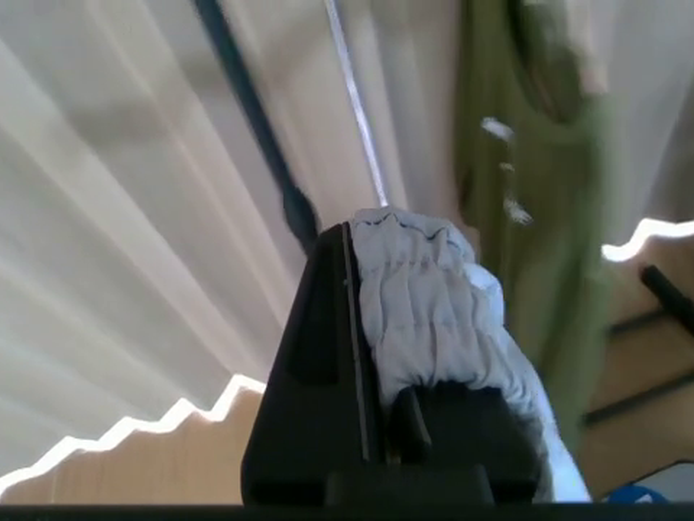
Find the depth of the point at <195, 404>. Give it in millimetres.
~1184 millimetres
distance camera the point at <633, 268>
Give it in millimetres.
~1223 millimetres
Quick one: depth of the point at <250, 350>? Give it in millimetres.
~1069 millimetres
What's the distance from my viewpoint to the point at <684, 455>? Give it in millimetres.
~968 millimetres
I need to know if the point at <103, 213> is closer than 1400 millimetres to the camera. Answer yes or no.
Yes
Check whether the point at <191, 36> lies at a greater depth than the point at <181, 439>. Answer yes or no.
No
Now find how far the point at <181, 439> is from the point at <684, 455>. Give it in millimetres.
~1168 millimetres
